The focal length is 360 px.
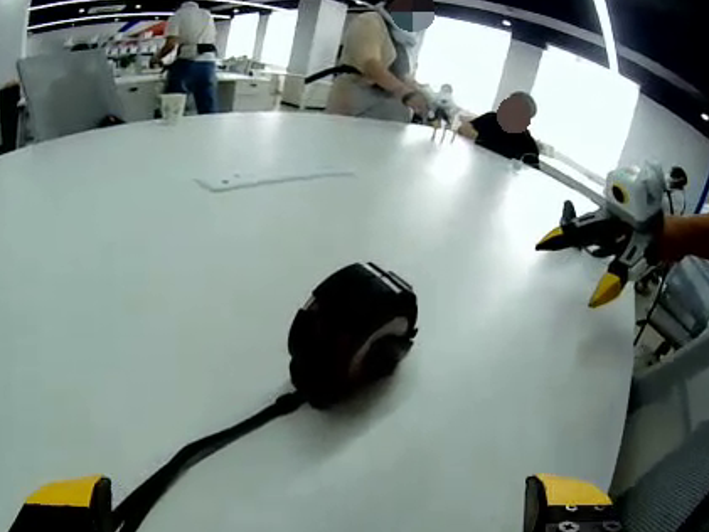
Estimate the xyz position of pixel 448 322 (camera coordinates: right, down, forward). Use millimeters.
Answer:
(96, 55, 352)

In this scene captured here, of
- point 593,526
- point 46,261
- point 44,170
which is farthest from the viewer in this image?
point 44,170

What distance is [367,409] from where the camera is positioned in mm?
239

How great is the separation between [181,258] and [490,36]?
19.484 ft

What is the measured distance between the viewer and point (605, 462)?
0.760ft

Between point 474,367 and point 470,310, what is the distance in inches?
3.60

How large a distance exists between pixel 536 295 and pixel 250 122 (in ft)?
2.969

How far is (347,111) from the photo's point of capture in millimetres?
1672

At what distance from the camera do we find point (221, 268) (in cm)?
33.9

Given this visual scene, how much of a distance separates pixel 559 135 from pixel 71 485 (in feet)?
18.531

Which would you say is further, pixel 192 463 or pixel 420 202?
pixel 420 202

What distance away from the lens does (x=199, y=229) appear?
1.291 ft

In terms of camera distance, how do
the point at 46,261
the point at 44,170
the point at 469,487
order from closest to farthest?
the point at 469,487
the point at 46,261
the point at 44,170

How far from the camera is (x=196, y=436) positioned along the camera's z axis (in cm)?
18.6

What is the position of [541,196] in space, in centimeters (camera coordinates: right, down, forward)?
(66.8, -26.9, 114.1)

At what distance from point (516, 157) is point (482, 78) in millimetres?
3841

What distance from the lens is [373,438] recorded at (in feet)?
0.721

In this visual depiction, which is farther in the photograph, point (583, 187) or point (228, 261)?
point (583, 187)

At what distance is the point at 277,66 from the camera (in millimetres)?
5828

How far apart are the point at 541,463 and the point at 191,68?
3126 millimetres

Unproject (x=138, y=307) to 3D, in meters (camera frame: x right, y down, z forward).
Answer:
(-0.185, 0.031, 0.266)

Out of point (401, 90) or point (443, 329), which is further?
point (401, 90)

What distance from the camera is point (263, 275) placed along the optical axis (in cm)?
34.5
